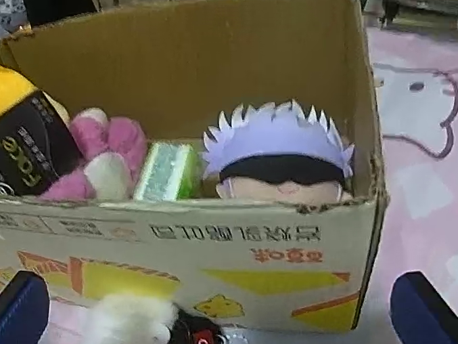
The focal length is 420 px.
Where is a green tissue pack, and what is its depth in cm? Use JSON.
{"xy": [164, 170], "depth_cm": 21.5}
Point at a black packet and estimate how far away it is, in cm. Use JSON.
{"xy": [19, 147], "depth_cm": 18.6}
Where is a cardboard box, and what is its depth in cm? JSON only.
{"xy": [155, 248], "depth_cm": 14.7}
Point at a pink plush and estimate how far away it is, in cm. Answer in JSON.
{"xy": [107, 147], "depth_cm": 23.9}
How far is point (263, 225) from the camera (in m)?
0.125
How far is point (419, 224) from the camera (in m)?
0.227
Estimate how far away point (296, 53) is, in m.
0.234
